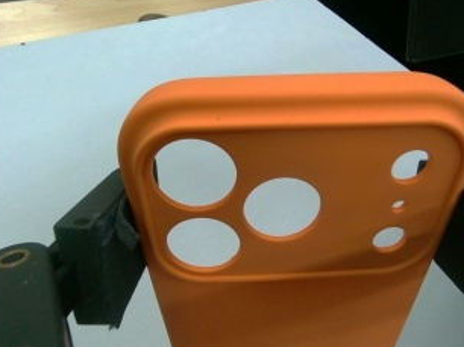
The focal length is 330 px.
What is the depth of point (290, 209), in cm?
26.1
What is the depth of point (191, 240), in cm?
22.5
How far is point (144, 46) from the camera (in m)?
0.332
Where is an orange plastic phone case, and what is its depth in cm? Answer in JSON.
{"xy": [311, 294], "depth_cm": 9.3}
